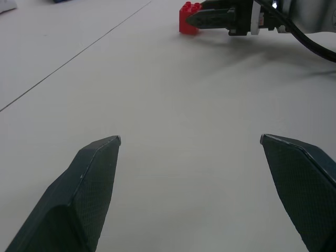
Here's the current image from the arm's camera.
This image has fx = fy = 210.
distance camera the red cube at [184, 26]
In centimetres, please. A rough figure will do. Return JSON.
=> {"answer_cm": 35}
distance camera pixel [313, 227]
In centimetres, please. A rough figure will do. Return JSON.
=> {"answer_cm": 7}
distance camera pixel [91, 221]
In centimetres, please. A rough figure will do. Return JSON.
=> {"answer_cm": 7}
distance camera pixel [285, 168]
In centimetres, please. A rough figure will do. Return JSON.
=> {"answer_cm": 8}
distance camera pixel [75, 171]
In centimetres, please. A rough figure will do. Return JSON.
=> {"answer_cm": 7}
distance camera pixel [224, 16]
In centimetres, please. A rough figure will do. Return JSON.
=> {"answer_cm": 29}
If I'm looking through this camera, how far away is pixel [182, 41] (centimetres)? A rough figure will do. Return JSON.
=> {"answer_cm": 33}
